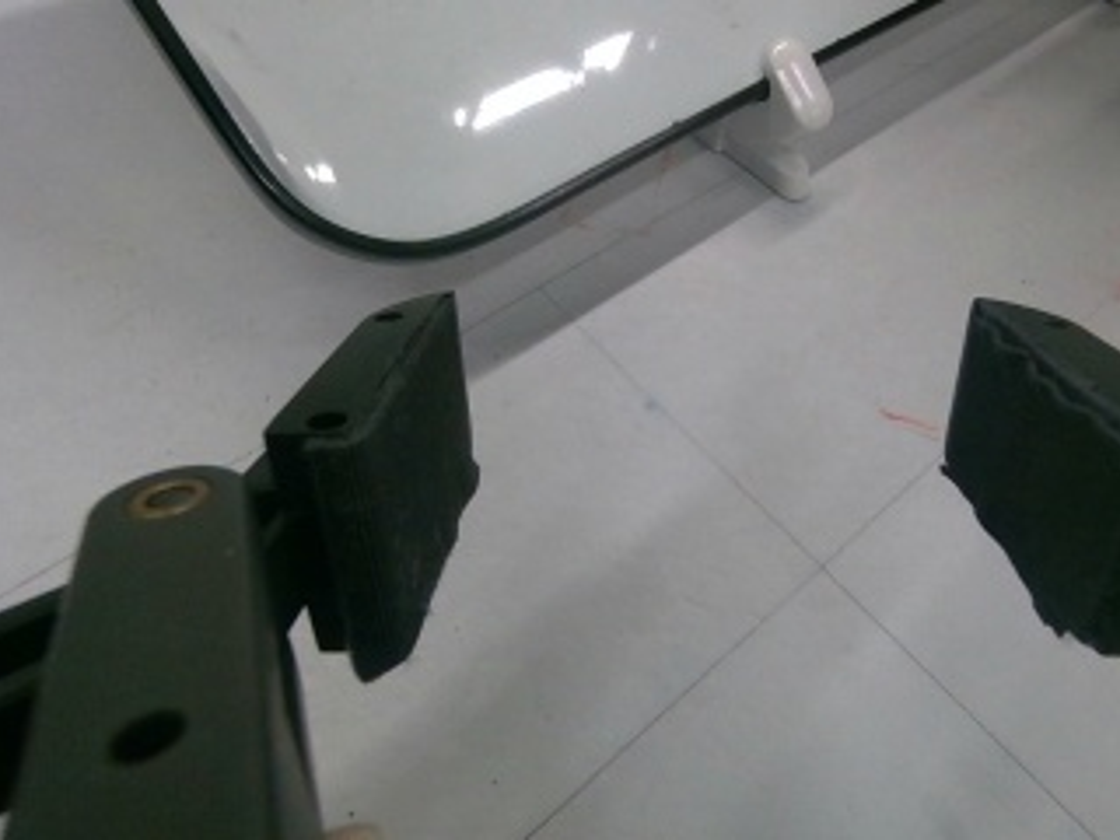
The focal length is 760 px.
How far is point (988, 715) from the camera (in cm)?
13.7
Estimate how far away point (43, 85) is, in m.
0.211
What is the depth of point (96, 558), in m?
0.067
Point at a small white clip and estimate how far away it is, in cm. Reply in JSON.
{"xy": [761, 131], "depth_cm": 19.7}
